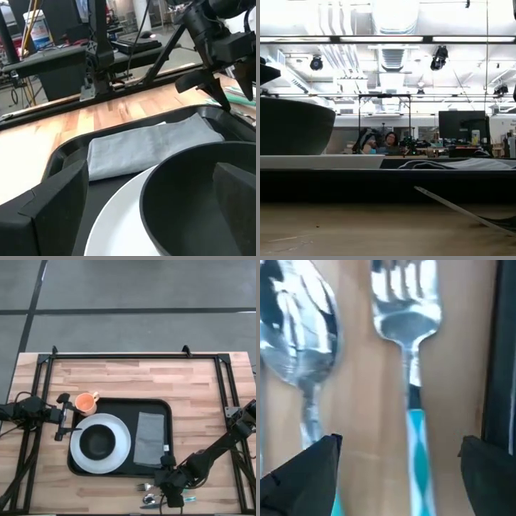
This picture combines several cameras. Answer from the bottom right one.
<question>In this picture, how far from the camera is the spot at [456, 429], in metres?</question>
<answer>0.129 metres</answer>
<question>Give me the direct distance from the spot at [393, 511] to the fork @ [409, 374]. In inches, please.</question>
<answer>2.4 inches</answer>
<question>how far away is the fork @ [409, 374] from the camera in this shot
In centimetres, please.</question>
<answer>13.2 centimetres</answer>
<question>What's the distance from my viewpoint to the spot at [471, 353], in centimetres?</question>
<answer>13.1 centimetres</answer>
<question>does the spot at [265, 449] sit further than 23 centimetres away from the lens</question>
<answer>no</answer>
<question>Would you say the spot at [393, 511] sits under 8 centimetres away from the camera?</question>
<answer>no</answer>
